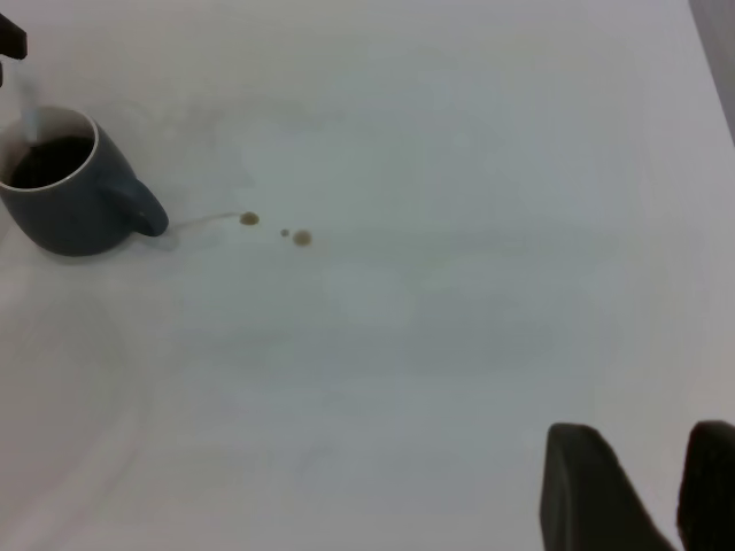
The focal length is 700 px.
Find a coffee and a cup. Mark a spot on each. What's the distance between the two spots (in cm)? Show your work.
Coffee: pixel (49, 161), depth ≈ 53.3 cm
Cup: pixel (77, 215), depth ≈ 51.8 cm
Difference across the image ≈ 5.0 cm
Depth difference = 53.3 − 51.8 = 1.5 cm
Straight-line distance = √(difference across the image² + depth difference²) = √(5.0² + 1.5²) = 5.2 cm
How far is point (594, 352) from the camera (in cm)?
51.2
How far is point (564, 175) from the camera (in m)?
0.59
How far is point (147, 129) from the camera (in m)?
0.63
